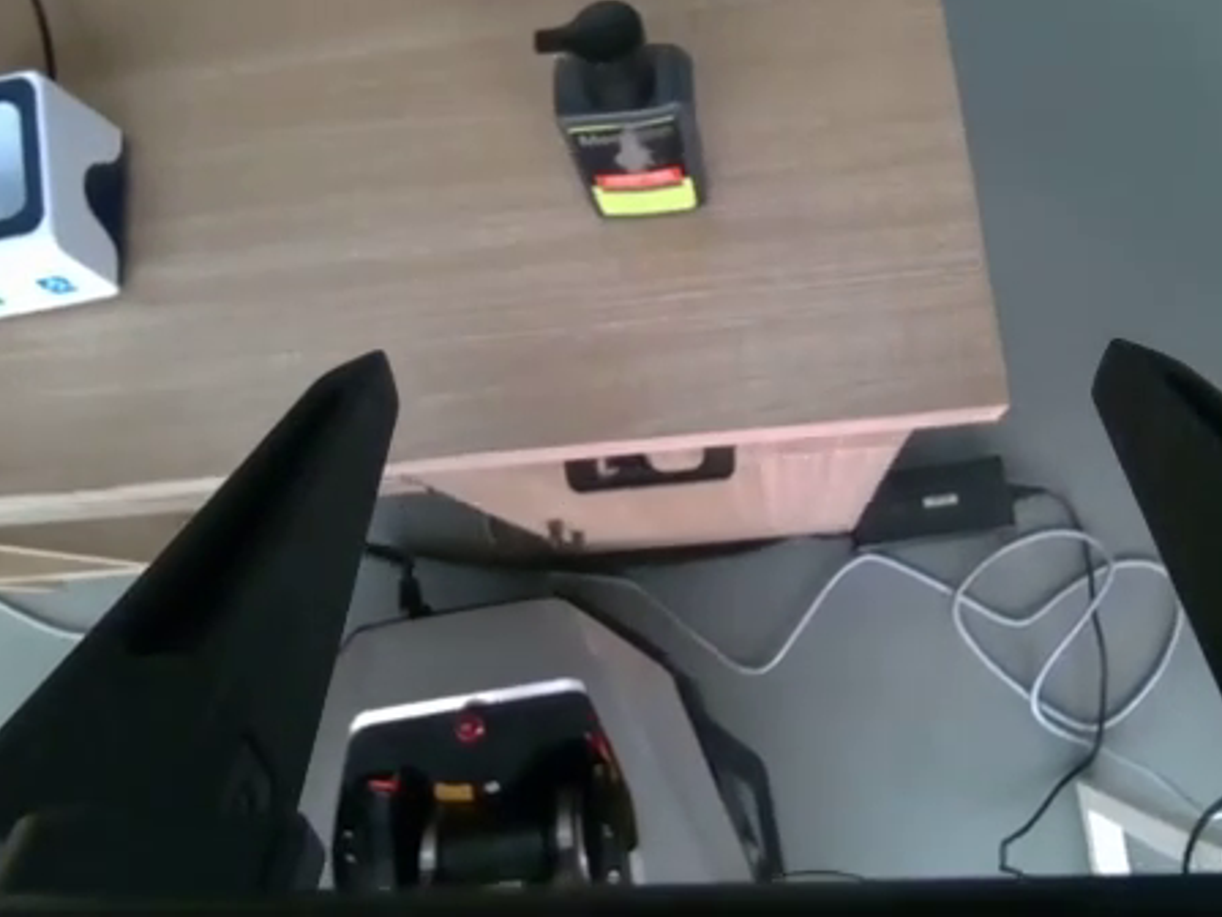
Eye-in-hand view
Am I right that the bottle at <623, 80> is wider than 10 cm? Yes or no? No.
